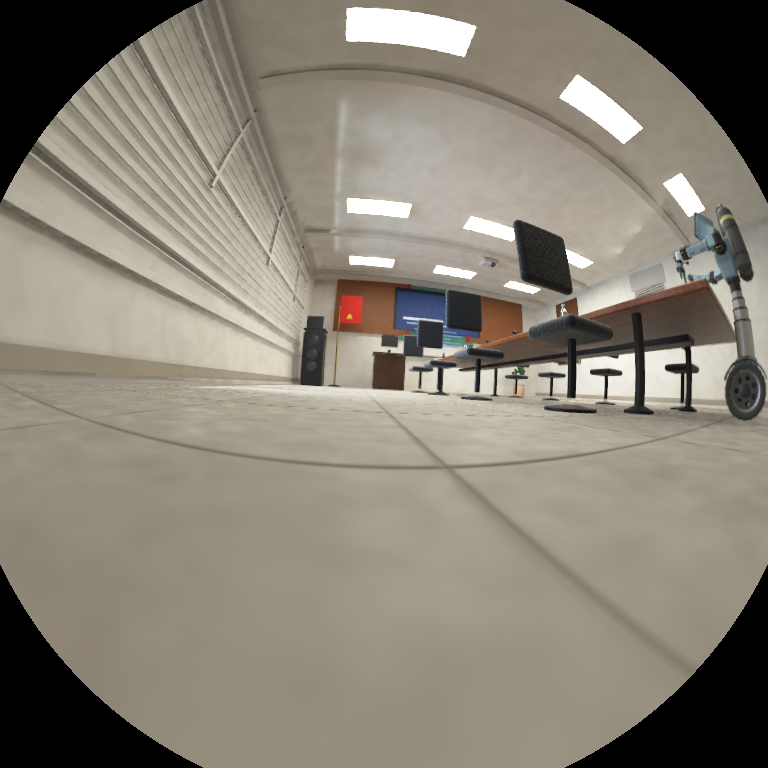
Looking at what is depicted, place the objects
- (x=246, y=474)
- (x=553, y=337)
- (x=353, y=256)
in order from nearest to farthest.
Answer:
(x=246, y=474), (x=553, y=337), (x=353, y=256)

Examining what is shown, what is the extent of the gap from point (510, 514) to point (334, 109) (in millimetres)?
4025

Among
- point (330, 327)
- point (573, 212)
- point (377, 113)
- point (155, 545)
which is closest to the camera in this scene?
point (155, 545)

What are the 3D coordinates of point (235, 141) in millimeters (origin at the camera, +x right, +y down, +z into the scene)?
(-1687, -2755, 1595)

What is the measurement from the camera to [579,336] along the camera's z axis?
1195mm

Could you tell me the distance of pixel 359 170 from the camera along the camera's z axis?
311.9 centimetres

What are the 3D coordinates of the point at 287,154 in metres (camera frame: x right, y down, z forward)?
(-1.483, -3.528, 2.601)

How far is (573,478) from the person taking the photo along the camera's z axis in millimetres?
212

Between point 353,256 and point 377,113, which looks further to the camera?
point 353,256

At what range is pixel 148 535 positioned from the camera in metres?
0.079

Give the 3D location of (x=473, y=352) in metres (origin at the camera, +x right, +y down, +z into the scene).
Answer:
(0.901, -0.317, 2.455)

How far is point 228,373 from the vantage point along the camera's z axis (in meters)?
2.875

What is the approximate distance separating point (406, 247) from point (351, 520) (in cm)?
657.2

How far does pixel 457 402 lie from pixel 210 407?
5.347ft

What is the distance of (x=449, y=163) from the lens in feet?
9.193

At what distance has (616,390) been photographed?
489.8 cm

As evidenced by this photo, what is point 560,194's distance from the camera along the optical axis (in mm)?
2785

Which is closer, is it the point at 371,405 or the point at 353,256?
the point at 371,405

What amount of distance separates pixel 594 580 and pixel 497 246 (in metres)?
6.546

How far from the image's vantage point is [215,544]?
96 mm

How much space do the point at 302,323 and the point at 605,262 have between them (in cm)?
853.2

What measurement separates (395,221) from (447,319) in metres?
3.397

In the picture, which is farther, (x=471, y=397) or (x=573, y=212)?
(x=573, y=212)
